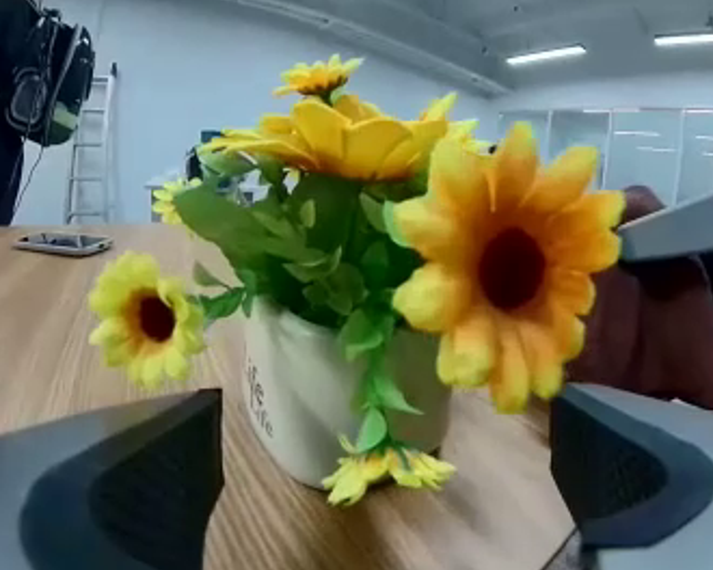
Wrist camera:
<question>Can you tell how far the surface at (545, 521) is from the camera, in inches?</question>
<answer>About 4.9 in.</answer>
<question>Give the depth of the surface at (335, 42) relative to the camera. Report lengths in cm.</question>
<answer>375.6 cm, roughly.</answer>
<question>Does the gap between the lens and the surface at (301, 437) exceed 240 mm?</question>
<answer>nope</answer>
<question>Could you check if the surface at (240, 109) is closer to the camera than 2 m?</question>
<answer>nope</answer>
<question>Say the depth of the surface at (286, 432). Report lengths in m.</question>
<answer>Its depth is about 0.155 m.</answer>
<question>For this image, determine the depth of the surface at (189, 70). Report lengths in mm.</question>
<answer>Roughly 3124 mm.</answer>
